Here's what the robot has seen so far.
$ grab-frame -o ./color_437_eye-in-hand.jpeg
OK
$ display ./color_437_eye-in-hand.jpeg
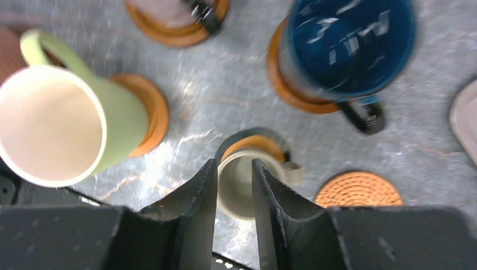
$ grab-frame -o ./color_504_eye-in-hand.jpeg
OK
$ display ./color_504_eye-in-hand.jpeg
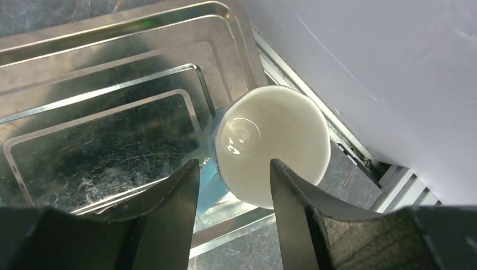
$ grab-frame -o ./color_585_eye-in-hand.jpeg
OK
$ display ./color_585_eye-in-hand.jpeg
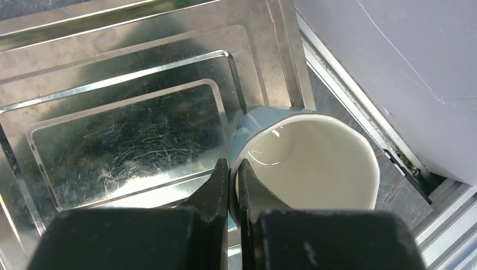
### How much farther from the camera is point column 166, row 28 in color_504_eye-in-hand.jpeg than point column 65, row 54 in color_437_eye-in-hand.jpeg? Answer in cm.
5.3 centimeters.

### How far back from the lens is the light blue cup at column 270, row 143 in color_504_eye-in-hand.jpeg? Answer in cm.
Around 19.9 centimeters.

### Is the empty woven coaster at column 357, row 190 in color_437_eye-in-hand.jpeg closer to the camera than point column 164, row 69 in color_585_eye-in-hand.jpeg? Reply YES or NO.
NO.

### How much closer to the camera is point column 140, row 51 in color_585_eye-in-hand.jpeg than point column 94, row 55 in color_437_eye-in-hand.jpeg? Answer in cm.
4.6 centimeters.

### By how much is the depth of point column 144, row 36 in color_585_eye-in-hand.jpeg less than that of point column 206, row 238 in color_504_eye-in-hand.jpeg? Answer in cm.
4.9 centimeters.

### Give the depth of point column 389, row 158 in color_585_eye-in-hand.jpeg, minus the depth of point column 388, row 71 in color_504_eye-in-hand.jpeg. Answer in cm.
6.1 centimeters.

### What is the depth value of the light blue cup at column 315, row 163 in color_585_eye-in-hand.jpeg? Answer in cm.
Around 17.6 centimeters.

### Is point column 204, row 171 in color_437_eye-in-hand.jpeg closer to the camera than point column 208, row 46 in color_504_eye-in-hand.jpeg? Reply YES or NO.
YES.

